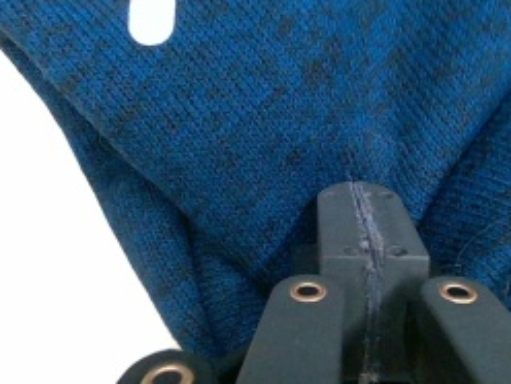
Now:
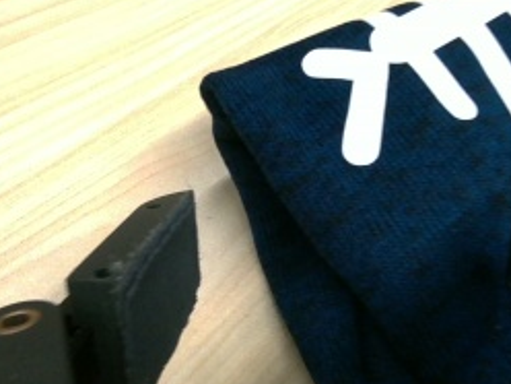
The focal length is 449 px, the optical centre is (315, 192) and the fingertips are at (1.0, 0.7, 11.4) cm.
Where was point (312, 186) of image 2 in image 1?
[95, 78]
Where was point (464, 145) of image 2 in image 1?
[273, 6]
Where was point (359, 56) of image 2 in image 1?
out of view
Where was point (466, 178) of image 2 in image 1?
[277, 47]
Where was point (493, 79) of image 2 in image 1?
out of view
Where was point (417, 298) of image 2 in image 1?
[229, 192]
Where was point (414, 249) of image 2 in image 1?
[219, 137]
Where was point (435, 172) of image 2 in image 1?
[241, 43]
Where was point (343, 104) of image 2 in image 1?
out of view
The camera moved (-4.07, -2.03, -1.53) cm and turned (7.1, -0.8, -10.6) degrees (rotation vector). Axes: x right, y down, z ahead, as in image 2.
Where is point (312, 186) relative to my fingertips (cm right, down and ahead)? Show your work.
Same point in image 1: (95, 78)
Lens distortion: small
With the camera's turn undone = (95, 78) rotated by (-7.1, 0.8, 10.6) degrees = (128, 100)
Disparity in x = 128 - 312 = -184 px
Pixels from centre = 128 - 315 = -187 px
Depth = (focal length * move right - pixels from centre * move ahead) / disparity = (449 * (-4.07) - (-187) * (-1.53)) / (-184) = (-1827.43 - 286.11) / (-184) = -2113.54 / (-184) = 11.5 cm
Right of the camera = (x - centre x) * depth / focal length = (312 - 315) * 11.5 / 449 = -0.1 cm
Down from the camera = (y - centre y) * depth / focal length = (186 - 192) * 11.5 / 449 = -0.2 cm
From the fingertips = (right, down, depth) - fingertips = (-0.1, -0.2, 11.5) - (1.0, 0.7, 11.4) = (-1.1, -0.9, 0.1) cm
Is that point where the fingertips would close? yes
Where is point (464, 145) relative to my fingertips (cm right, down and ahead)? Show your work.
Same point in image 1: (273, 6)
Lens distortion: small
With the camera's turn undone = (273, 6) rotated by (-7.1, 0.8, 10.6) degrees = (309, 64)
Disparity in x = 309 - 464 = -155 px
Pixels from centre = 309 - 315 = -6 px
Depth = (focal length * move right - pixels from centre * move ahead) / disparity = (449 * (-4.07) - (-6) * (-1.53)) / (-155) = (-1827.43 - 9.18) / (-155) = -1836.61 / (-155) = 11.8 cm
Right of the camera = (x - centre x) * depth / focal length = (464 - 315) * 11.8 / 449 = 3.9 cm
Down from the camera = (y - centre y) * depth / focal length = (145 - 192) * 11.8 / 449 = -1.2 cm
From the fingertips = (right, down, depth) - fingertips = (3.9, -1.2, 11.8) - (1.0, 0.7, 11.4) = (2.9, -1.9, 0.4) cm
Is that point where the fingertips would close? maybe
